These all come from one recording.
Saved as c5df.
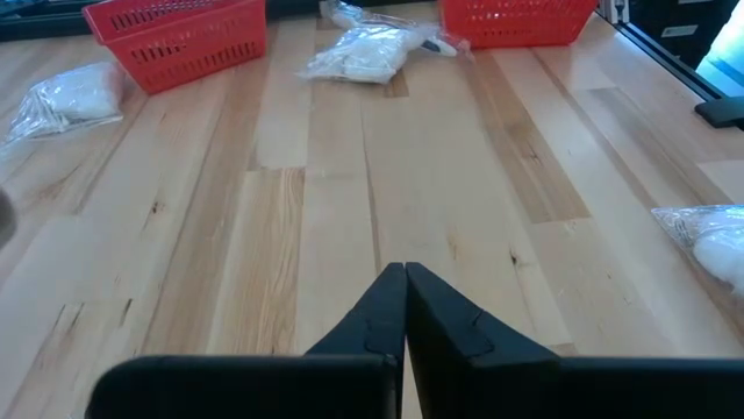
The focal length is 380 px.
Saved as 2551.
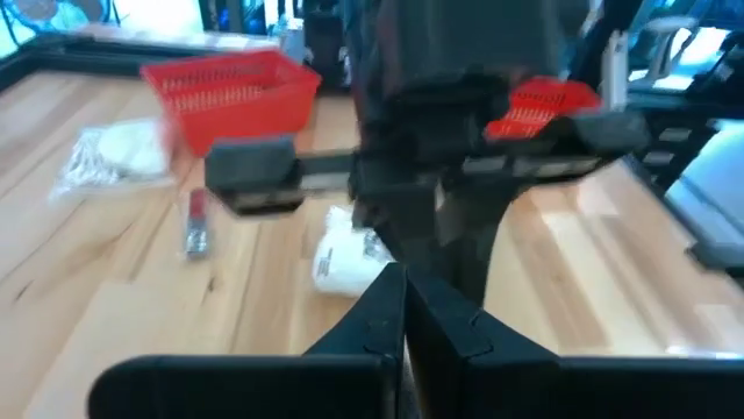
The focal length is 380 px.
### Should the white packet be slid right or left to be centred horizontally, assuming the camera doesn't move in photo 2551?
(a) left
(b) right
(b) right

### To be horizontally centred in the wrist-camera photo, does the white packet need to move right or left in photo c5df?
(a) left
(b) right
(b) right

